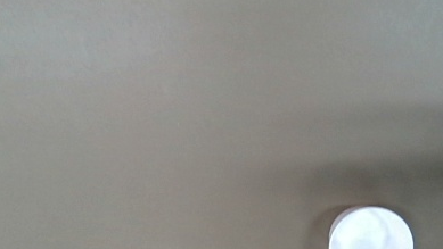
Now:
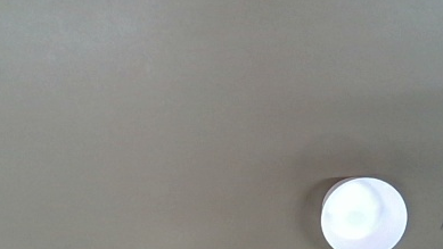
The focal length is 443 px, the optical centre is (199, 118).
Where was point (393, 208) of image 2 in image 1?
[399, 238]
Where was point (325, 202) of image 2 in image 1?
[333, 229]
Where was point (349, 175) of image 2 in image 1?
[357, 203]
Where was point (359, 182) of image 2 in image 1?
[367, 211]
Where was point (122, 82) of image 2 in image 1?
[139, 101]
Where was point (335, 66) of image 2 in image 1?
[348, 96]
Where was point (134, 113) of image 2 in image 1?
[149, 132]
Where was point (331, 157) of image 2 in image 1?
[341, 185]
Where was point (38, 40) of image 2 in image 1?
[58, 56]
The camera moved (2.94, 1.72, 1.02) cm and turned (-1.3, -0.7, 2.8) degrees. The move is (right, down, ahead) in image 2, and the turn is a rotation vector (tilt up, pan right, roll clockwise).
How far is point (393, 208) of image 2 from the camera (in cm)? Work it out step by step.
Same point in image 1: (399, 238)
Lens distortion: small
Without the rotation = (399, 238) rotated by (1.3, 0.7, -2.8) degrees = (410, 218)
Parallax in x = 410 - 393 = 17 px
Pixels from centre = 410 - 199 = 211 px
Depth = (focal length * move right - pixels from centre * move ahead) / parallax = (443 * 2.94 - 211 * 1.02) / 17 = (1302.42 - 215.22) / 17 = 1087.2 / 17 = 64.0 cm
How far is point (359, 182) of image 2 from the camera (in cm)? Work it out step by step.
Same point in image 1: (367, 211)
Lens distortion: small
Without the rotation = (367, 211) rotated by (1.3, 0.7, -2.8) degrees = (377, 193)
Parallax in x = 377 - 359 = 18 px
Pixels from centre = 377 - 199 = 178 px
Depth = (focal length * move right - pixels from centre * move ahead) / parallax = (443 * 2.94 - 178 * 1.02) / 18 = (1302.42 - 181.56) / 18 = 1120.86 / 18 = 62.3 cm
